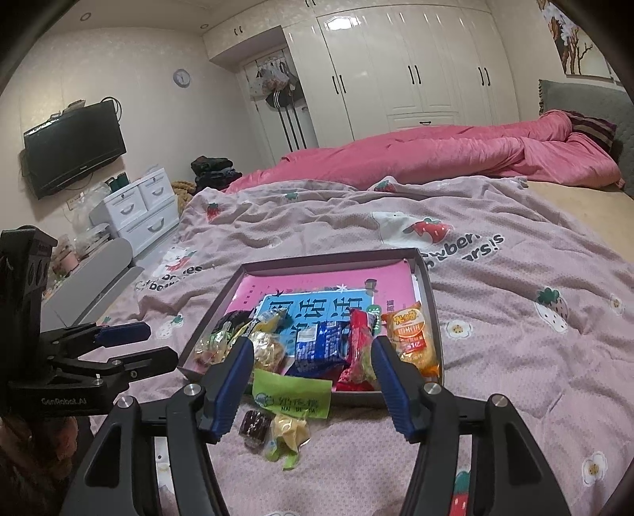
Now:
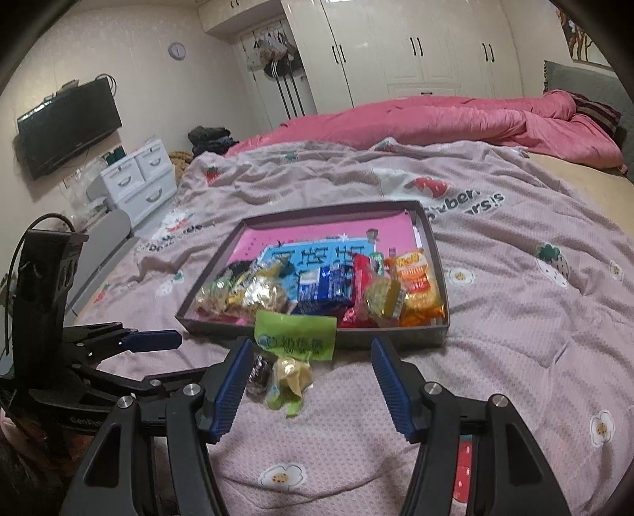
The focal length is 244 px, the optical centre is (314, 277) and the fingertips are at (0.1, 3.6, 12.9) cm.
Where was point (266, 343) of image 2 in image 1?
[264, 401]
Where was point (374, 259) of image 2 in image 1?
[372, 313]
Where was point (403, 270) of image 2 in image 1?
[399, 327]
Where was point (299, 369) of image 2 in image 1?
[295, 427]
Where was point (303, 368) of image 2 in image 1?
[299, 426]
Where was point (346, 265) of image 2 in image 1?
[343, 321]
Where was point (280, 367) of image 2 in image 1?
[277, 426]
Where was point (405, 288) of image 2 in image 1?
[401, 348]
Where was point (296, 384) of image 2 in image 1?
[292, 441]
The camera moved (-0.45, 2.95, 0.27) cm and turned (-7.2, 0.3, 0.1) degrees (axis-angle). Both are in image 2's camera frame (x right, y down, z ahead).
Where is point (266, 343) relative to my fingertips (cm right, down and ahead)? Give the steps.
Match in image 1: (264, 401)
Lens distortion: too large to triangulate
Depth ~ 21.5 cm
Right of the camera ~ -4.3 cm
Down from the camera ~ 6.0 cm
Offset = (right, down, depth) - fingertips = (-4.3, 6.0, 21.5) - (0.1, 3.6, 12.9) = (-4.4, 2.4, 8.6) cm
Is that point where the fingertips would close? no
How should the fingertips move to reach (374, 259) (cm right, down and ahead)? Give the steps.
Match in image 1: (372, 313)
Lens distortion: too large to triangulate
Depth ~ 28.9 cm
Right of the camera ~ 7.4 cm
Down from the camera ~ -2.2 cm
Offset = (right, down, depth) - fingertips = (7.4, -2.2, 28.9) - (0.1, 3.6, 12.9) = (7.3, -5.8, 16.0) cm
Is that point where the fingertips would close? no
